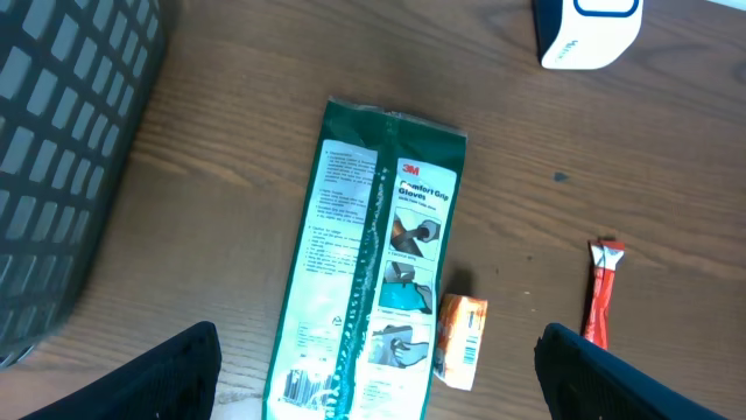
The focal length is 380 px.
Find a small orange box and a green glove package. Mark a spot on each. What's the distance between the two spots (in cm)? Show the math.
Small orange box: at (462, 319), depth ≈ 32.1 cm
Green glove package: at (351, 365), depth ≈ 31.1 cm
Difference in the image plane ≈ 10.0 cm
Depth difference = 32.1 - 31.1 = 1.0 cm
Total distance = √(difference in the image plane² + depth difference²) = √(10.0² + 1.0²) = 10.0 cm
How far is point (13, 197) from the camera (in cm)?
21.3
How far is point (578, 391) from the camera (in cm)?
7.8
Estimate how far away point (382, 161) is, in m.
0.340
